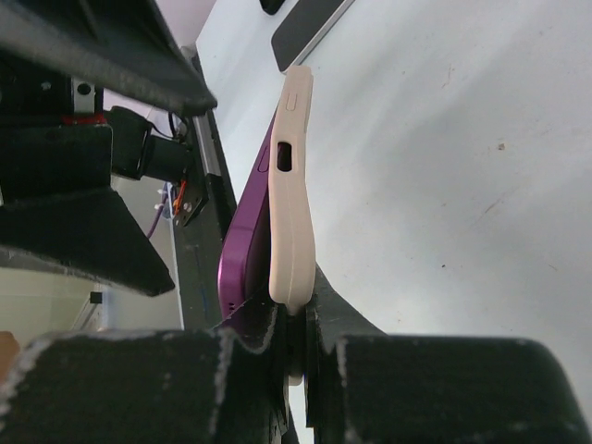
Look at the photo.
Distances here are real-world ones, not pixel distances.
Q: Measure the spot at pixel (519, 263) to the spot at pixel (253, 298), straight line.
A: Somewhere around 16.0 centimetres.
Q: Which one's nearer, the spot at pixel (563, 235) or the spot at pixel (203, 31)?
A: the spot at pixel (563, 235)
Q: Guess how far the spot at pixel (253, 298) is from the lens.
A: It's roughly 10.0 centimetres from the lens.
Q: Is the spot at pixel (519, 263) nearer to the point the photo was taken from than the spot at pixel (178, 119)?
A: Yep
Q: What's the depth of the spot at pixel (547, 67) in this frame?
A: The depth is 20.0 centimetres.
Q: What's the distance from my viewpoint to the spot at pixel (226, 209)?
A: Depth: 47.1 centimetres.
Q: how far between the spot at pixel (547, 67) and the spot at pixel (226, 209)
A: About 36.4 centimetres apart.
